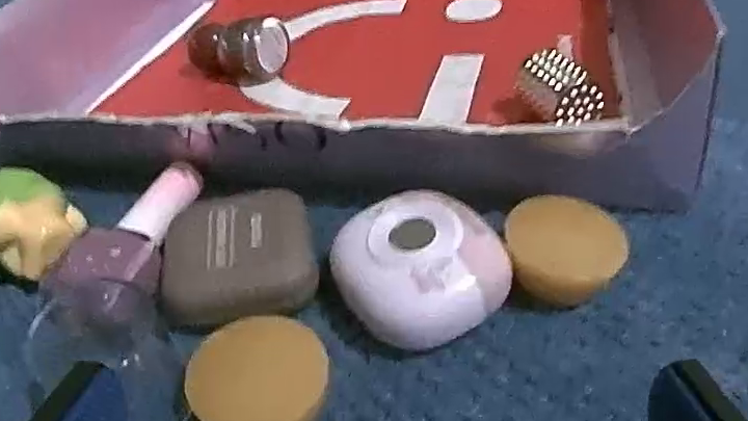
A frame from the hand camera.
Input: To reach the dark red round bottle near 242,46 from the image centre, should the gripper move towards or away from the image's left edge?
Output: Towards
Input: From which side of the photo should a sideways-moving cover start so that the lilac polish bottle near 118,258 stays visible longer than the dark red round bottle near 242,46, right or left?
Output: Right
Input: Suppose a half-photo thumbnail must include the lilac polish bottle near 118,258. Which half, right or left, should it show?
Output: Left
